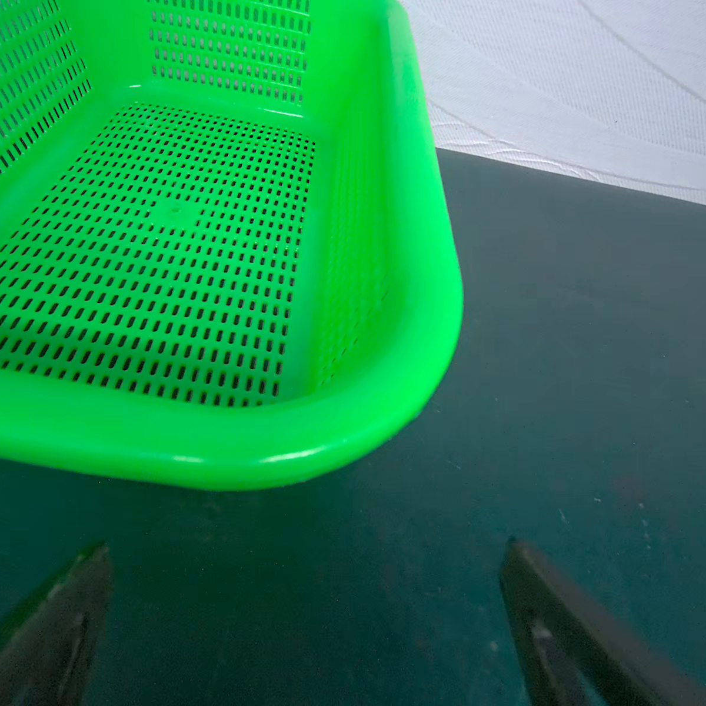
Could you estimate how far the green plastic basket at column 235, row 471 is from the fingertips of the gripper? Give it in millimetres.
35 mm
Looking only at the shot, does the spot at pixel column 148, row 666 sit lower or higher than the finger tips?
lower
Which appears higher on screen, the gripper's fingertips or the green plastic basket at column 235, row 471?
the green plastic basket at column 235, row 471
